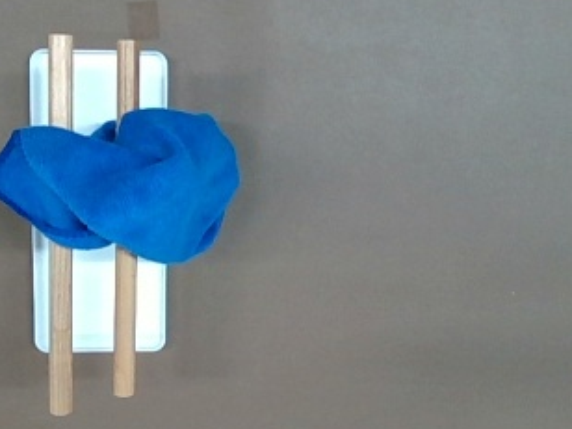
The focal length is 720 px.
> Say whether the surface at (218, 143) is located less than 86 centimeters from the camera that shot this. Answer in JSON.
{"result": true}
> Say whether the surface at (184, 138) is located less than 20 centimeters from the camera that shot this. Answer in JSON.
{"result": false}
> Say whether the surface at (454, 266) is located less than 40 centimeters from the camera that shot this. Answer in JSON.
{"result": false}
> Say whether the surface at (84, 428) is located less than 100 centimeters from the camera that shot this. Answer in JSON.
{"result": true}
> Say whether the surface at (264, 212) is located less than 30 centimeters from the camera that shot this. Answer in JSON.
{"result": false}
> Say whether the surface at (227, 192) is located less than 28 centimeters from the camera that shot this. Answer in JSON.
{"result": false}
